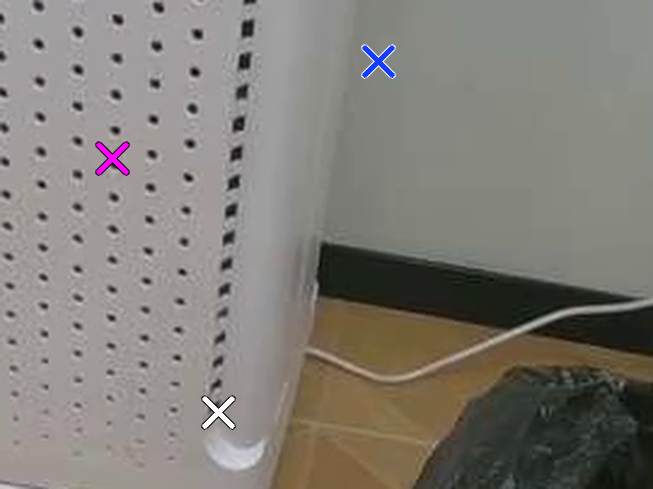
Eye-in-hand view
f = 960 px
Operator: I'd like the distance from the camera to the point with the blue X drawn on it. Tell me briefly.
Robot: I'd estimate 92.2 cm.
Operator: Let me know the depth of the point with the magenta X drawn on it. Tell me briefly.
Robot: 44.8 cm.
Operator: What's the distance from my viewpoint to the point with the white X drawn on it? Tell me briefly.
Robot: It's 50.7 cm away.
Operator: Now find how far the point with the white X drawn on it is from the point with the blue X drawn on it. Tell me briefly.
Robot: Approximately 50.1 cm.
